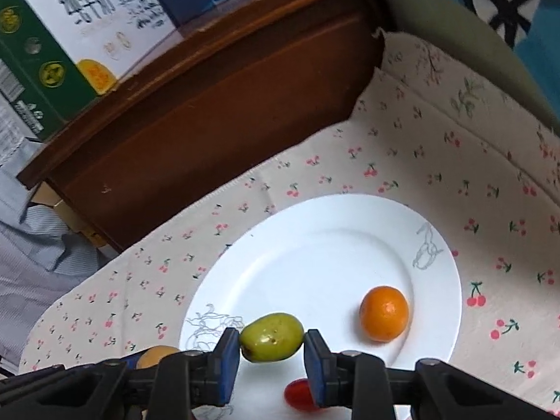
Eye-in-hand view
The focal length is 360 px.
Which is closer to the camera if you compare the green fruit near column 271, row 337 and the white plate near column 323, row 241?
The green fruit
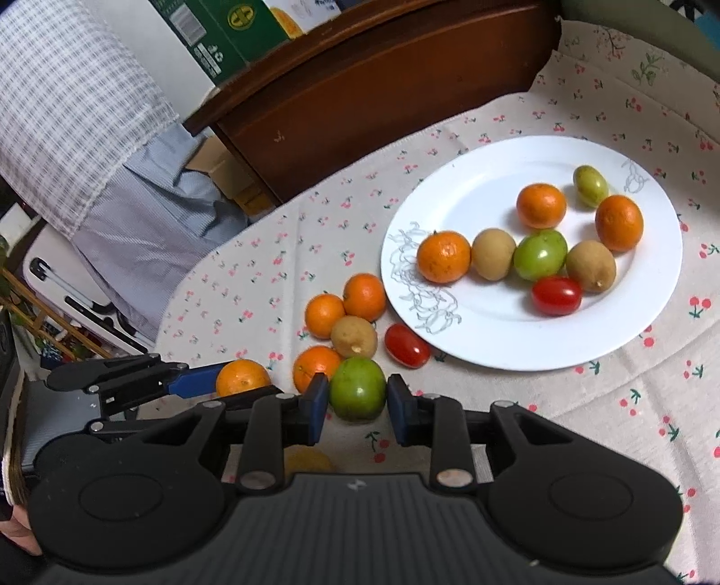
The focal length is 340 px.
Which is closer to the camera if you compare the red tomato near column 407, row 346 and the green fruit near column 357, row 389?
The green fruit
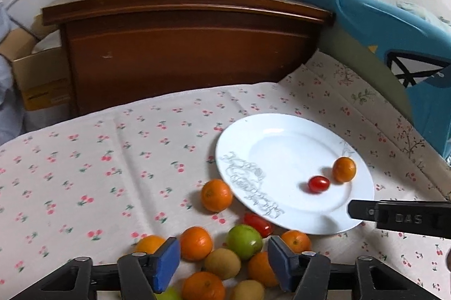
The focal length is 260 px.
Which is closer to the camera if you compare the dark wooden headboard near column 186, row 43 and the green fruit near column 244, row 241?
The green fruit
